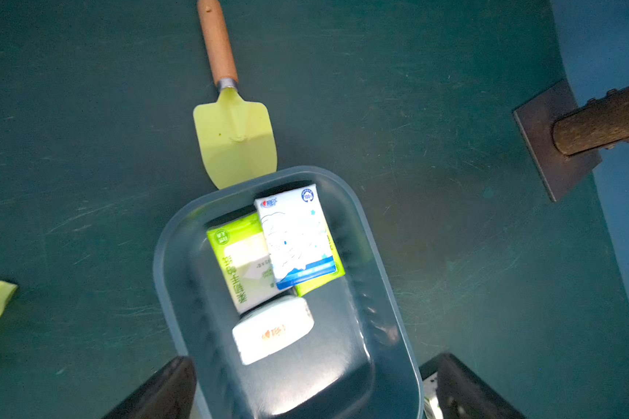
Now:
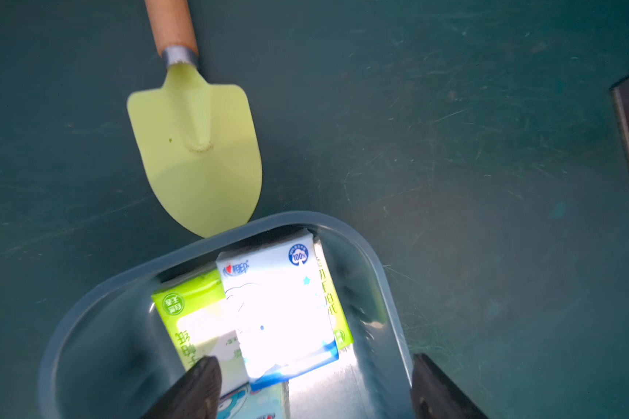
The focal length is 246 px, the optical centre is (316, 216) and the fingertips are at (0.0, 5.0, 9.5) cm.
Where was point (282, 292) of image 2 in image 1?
[298, 219]
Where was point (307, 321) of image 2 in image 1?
[314, 240]
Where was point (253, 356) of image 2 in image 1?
[279, 263]
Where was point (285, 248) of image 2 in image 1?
[299, 191]
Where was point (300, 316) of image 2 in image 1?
[309, 236]
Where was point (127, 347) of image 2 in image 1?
[186, 272]
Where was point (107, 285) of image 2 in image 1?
[187, 207]
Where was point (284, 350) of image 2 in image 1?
[299, 257]
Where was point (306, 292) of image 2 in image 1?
[312, 220]
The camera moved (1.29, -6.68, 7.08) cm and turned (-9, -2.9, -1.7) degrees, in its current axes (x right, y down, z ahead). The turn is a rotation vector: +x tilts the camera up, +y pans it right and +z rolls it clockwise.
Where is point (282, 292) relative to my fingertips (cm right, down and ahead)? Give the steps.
Match in image 1: (298, 219)
Lens distortion: small
Corrected for the turn = (298, 219) rotated by (9, 2.9, 1.7) degrees = (311, 180)
Disparity in y = 180 − 292 = -112 px
Pixels from centre = 180 − 216 = -36 px
Depth = (focal length × move down − pixels from centre × move ahead) ÷ disparity = (246 × (-6.68) − (-36) × 7.08) ÷ (-112) = (-1643.28 − (-254.88)) ÷ (-112) = -1388.4 ÷ (-112) = 12.4 cm
Right of the camera ≈ -1.7 cm
Down from the camera ≈ 3.6 cm
Offset = (right, down, depth) − fingertips = (-1.7, 3.6, 12.4) − (0.0, 5.0, 9.5) = (-1.7, -1.4, 2.9) cm
Would the fingertips close on that exact spot? no
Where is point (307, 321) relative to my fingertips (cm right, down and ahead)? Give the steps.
Match in image 1: (314, 240)
Lens distortion: small
Corrected for the turn = (314, 240) rotated by (9, 2.9, 1.7) degrees = (326, 201)
Disparity in y = 201 − 321 = -120 px
Pixels from centre = 201 − 216 = -15 px
Depth = (focal length × move down − pixels from centre × move ahead) ÷ disparity = (246 × (-6.68) − (-15) × 7.08) ÷ (-120) = (-1643.28 − (-106.2)) ÷ (-120) = -1537.08 ÷ (-120) = 12.8 cm
Right of the camera ≈ -0.5 cm
Down from the camera ≈ 5.1 cm
Offset = (right, down, depth) − fingertips = (-0.5, 5.1, 12.8) − (0.0, 5.0, 9.5) = (-0.5, 0.1, 3.3) cm
Would the fingertips close on that exact spot? no
